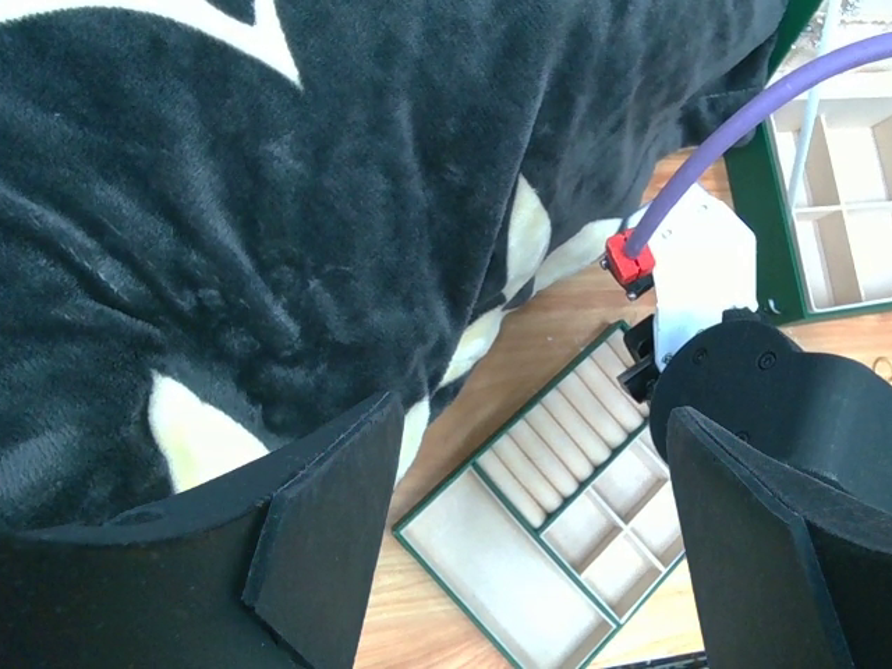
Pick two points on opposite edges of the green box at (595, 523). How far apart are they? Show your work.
Real span ≈ 15.6 cm
Opposite edges: (504, 425), (655, 588)
Apparent span = √((655 - 504)² + (588 - 425)²) = 222 px
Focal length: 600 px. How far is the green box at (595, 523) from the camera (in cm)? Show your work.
Depth = focal length · real span / apparent span = 600 · 15.6 / 222 = 42.2 cm
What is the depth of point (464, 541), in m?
0.407
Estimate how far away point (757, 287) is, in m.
0.480
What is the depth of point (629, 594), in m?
0.422
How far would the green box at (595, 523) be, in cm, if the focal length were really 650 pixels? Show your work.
Depth = focal length · real span / apparent span = 650 · 15.6 / 222 = 45.7 cm
